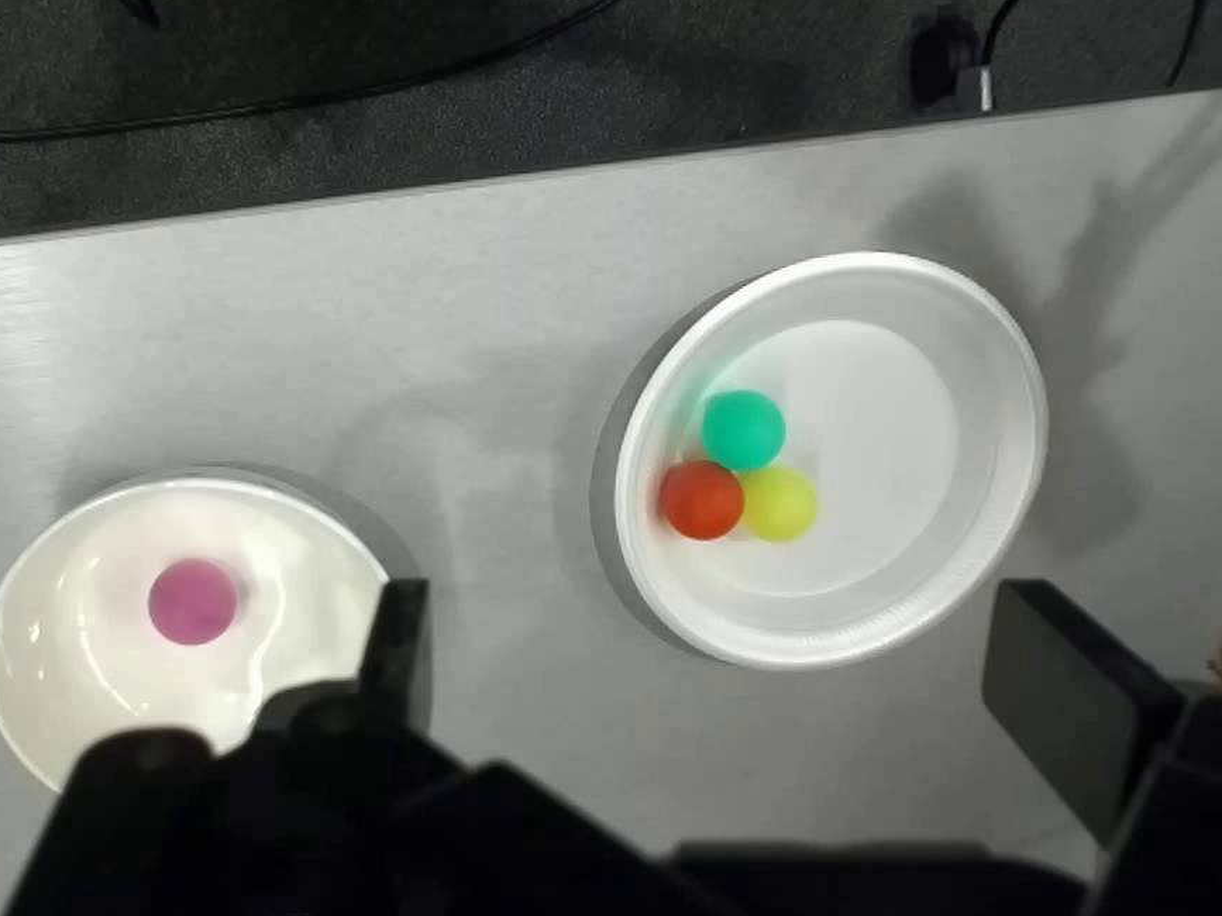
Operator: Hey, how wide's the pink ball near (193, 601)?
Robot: Approximately 40mm.
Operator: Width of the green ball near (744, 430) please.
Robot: Approximately 40mm.
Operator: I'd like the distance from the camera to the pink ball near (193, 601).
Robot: Approximately 471mm.
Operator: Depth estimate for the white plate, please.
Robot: Approximately 540mm.
